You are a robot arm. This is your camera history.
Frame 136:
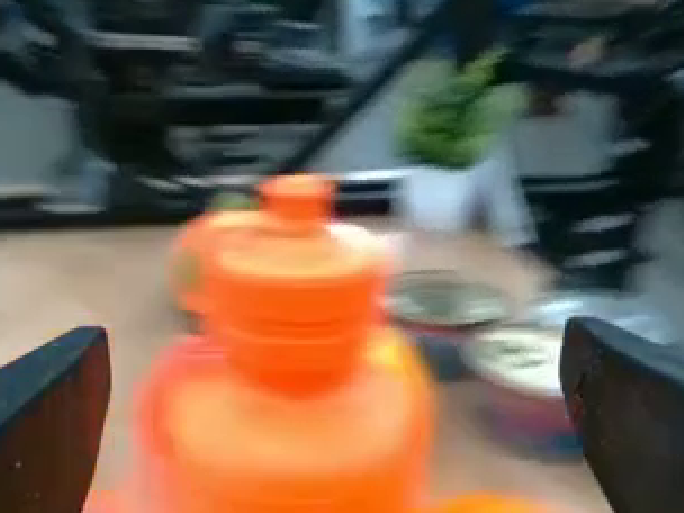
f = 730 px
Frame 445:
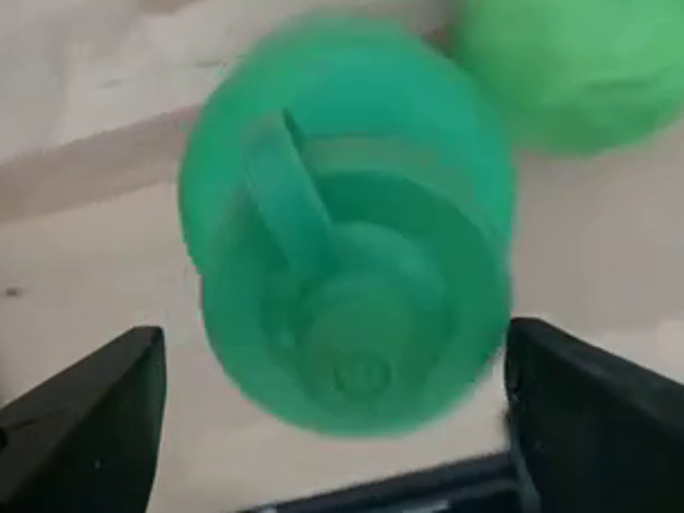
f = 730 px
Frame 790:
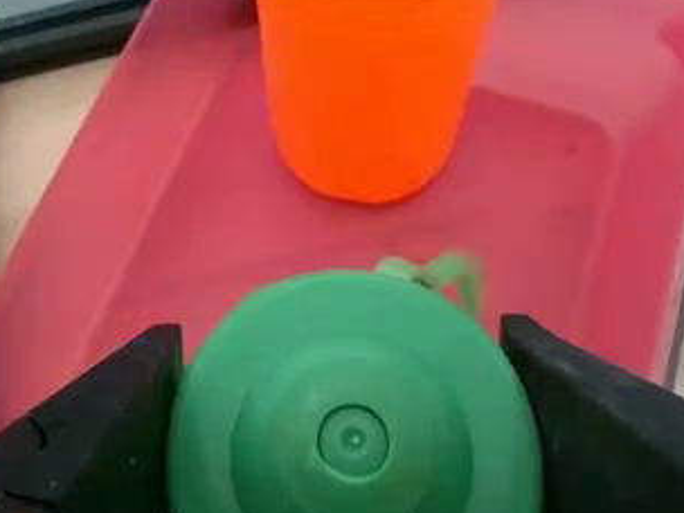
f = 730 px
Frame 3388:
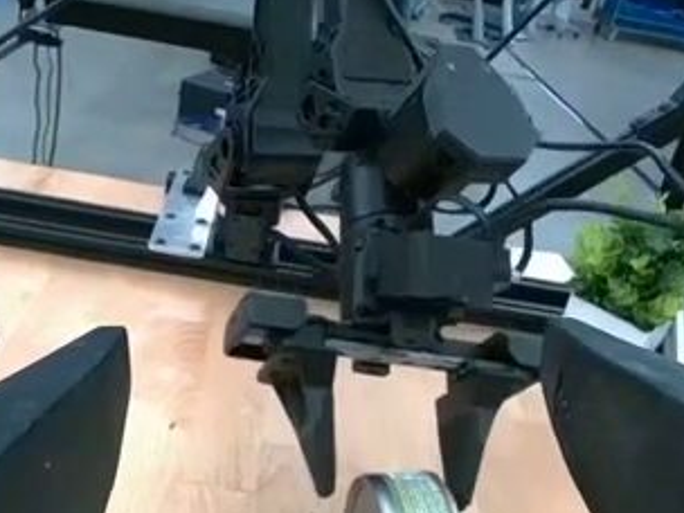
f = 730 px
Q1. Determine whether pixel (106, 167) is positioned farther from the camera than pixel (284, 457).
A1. Yes

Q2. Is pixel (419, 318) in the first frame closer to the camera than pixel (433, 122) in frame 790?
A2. No

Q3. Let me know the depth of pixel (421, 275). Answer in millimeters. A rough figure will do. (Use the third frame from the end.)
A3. 105 mm

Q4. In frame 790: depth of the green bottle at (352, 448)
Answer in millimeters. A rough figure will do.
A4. 80 mm

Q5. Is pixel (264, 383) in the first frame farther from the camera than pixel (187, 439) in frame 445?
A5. No

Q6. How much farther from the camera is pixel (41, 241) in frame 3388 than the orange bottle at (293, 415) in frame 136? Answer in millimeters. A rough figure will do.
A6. 428 mm

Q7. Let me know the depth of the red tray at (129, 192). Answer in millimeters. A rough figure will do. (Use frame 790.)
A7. 281 mm

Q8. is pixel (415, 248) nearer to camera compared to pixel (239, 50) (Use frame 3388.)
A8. Yes

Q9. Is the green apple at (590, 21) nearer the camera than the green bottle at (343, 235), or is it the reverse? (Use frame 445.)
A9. The green bottle

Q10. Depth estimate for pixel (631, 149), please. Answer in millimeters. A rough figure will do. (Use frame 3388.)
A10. 594 mm

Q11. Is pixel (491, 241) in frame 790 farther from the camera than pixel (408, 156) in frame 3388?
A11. No

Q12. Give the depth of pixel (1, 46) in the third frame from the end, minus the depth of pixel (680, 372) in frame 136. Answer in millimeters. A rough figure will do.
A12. 178 mm

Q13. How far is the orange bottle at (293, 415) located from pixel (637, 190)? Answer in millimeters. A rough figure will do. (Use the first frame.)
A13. 772 mm

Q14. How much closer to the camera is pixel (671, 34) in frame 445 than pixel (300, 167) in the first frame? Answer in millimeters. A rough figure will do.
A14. 548 mm

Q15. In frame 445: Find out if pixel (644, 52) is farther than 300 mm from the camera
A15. No

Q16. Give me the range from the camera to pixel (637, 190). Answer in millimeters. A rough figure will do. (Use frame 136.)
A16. 867 mm

